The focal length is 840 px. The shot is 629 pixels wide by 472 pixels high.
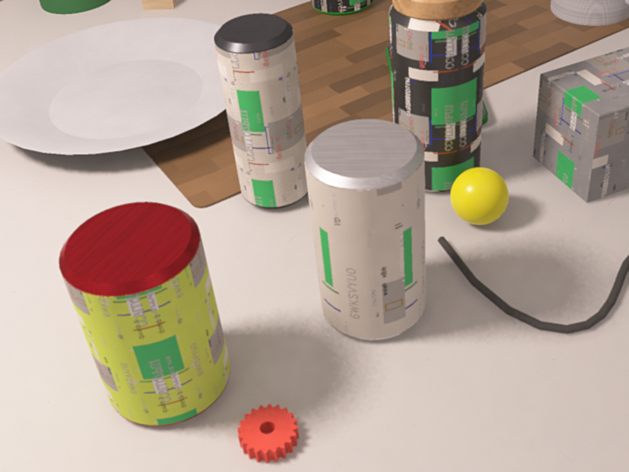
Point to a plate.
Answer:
(112, 86)

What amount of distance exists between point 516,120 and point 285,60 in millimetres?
232

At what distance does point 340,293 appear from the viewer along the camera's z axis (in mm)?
492

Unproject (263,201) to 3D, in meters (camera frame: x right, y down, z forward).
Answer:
(-0.037, -0.025, 0.614)

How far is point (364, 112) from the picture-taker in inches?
28.17

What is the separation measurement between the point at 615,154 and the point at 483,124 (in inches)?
5.07

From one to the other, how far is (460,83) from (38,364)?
1.077ft

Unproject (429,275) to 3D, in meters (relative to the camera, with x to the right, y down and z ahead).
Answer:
(0.076, 0.026, 0.554)

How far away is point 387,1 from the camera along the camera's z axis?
881mm

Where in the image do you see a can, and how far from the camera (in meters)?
(263, 108), 0.563 meters

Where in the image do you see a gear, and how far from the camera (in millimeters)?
(271, 441), 451 millimeters

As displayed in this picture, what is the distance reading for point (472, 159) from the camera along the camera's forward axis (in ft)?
2.000

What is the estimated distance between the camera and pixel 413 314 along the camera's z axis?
1.667ft

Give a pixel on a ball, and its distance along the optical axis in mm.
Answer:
[480,196], 563 mm

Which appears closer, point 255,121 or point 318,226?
point 318,226

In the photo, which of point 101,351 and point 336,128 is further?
point 336,128

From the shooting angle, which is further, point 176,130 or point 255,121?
point 176,130

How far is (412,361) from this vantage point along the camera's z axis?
498 millimetres

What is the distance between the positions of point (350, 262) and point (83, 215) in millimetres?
262

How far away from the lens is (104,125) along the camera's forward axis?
730 mm

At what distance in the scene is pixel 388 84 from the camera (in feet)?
2.453
